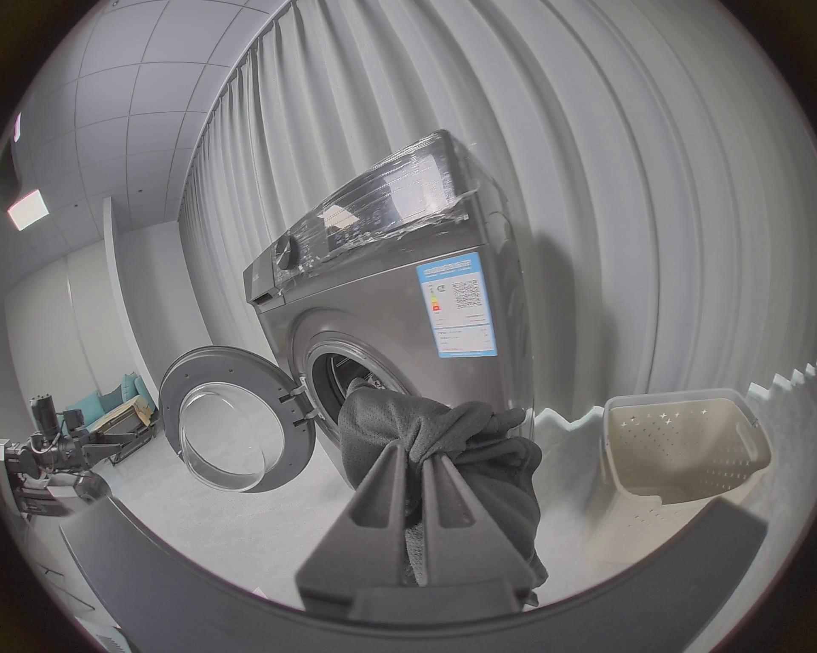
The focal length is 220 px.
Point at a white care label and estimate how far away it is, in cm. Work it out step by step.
Location: (452, 284)
Opposite edges: (447, 259), (468, 356)
Size in the image = sqrt((468 - 447)^2 + (356 - 259)^2) = 99 px
Physical size: about 10.9 cm
Depth = focal length * physical size / size in the image = 220 * 10.9 / 99 = 24.2 cm
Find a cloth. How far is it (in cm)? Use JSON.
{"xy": [381, 425], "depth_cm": 9.1}
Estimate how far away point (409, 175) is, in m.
0.196
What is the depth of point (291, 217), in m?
1.029
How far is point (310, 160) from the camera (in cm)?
87.4
